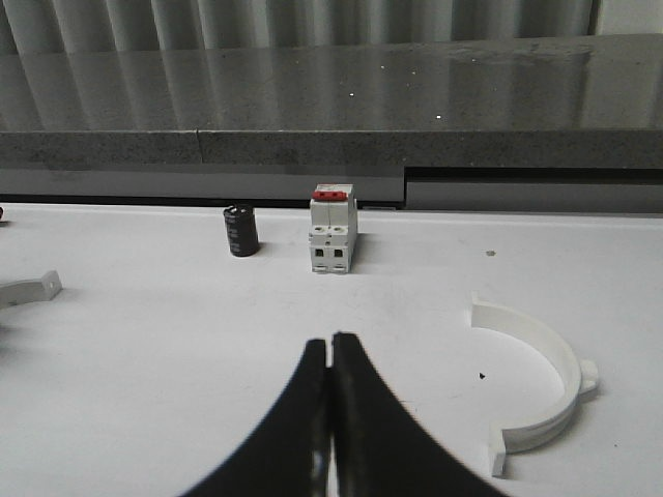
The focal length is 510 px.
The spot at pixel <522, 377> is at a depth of 35cm.
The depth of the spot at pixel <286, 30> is 104cm.
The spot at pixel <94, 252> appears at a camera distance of 53cm.
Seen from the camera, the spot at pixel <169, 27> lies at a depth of 107cm.
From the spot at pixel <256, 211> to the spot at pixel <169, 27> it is 67cm.
